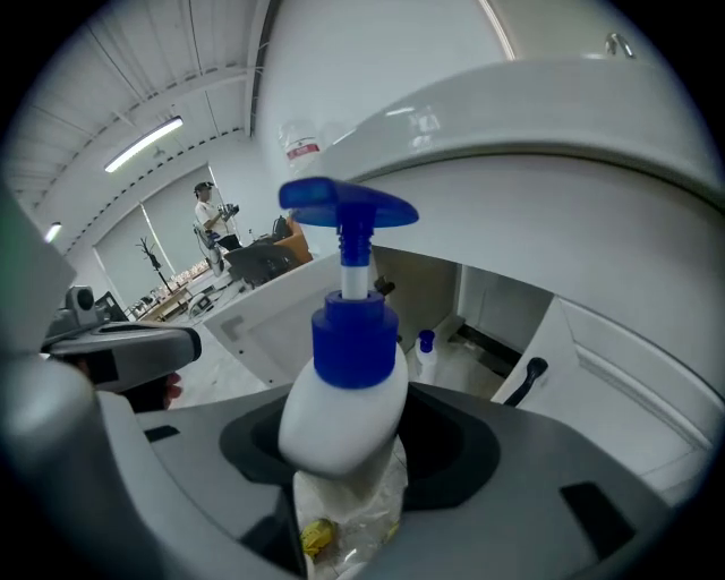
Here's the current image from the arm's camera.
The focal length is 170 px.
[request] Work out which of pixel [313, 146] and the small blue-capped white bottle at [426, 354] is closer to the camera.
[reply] The closer one is the small blue-capped white bottle at [426, 354].
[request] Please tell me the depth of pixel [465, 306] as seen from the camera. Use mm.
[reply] Its depth is about 679 millimeters.
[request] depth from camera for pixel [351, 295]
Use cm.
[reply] Close to 6.2 centimeters.
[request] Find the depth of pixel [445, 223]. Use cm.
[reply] Its depth is about 13.5 centimeters.
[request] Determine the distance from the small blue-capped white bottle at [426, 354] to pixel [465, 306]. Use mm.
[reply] approx 411 millimeters
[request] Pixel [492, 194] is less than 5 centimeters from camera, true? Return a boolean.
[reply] false
